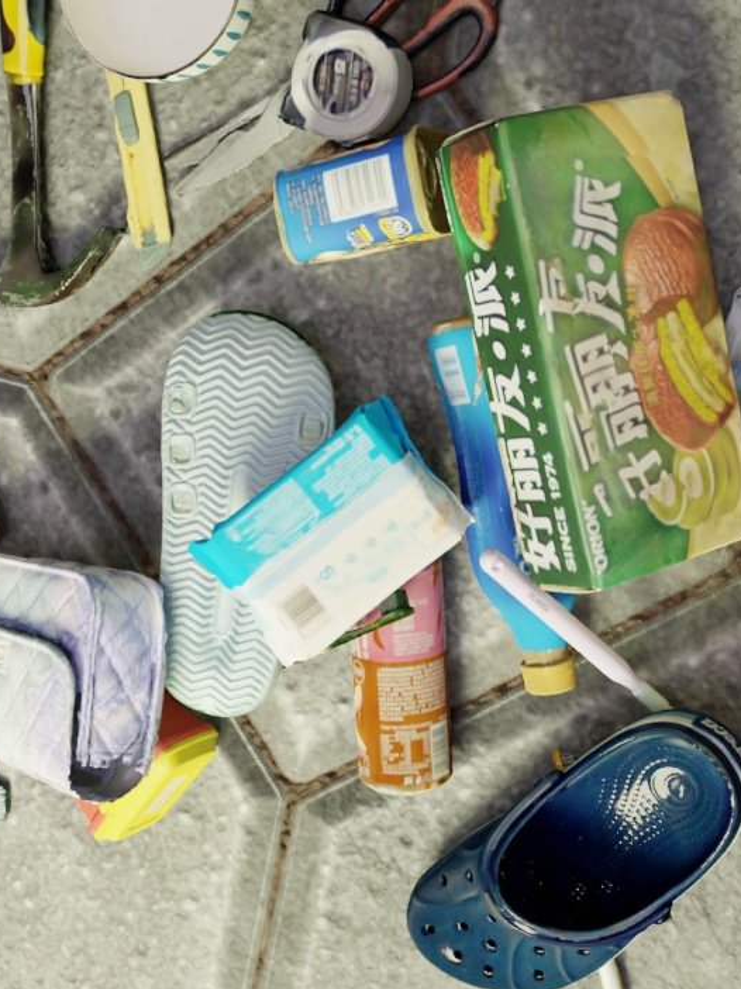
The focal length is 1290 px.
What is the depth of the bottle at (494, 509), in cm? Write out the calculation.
Opposite edges: (434, 327), (551, 696)
Physical span ≈ 21.8 cm
Span in pixels = √((551 − 434)² + (696 − 327)²) = 387 px
Depth = focal length × physical span / span in pixels = 1290 × 21.8 / 387 = 72.7 cm
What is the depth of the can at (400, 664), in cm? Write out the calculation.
Opposite edges: (411, 578), (421, 792)
Physical span ≈ 12.9 cm
Span in pixels = √((421 − 411)² + (792 − 578)²) = 214 px
Depth = focal length × physical span / span in pixels = 1290 × 12.9 / 214 = 77.8 cm
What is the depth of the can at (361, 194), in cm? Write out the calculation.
Opposite edges: (275, 218), (438, 179)
Physical span ≈ 9.2 cm
Span in pixels = √((438 − 275)² + (218 − 179)²) = 168 px
Depth = focal length × physical span / span in pixels = 1290 × 9.2 / 168 = 70.6 cm
